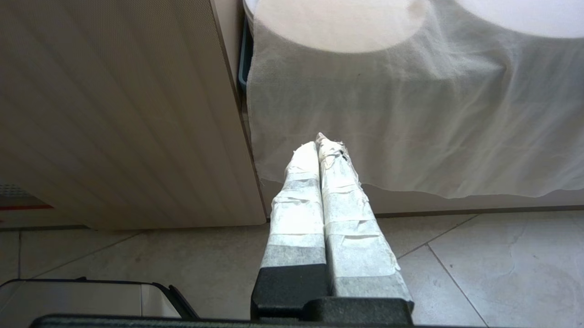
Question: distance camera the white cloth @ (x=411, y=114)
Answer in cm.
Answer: 39.6 centimeters

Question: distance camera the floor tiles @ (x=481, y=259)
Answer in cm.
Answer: 68.6 centimeters

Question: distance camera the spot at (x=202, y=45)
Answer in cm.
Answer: 28.6 centimeters

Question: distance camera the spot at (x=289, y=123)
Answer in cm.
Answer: 40.3 centimeters

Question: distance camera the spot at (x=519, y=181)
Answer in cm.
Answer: 55.0 centimeters

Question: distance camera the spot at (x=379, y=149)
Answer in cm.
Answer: 45.9 centimeters

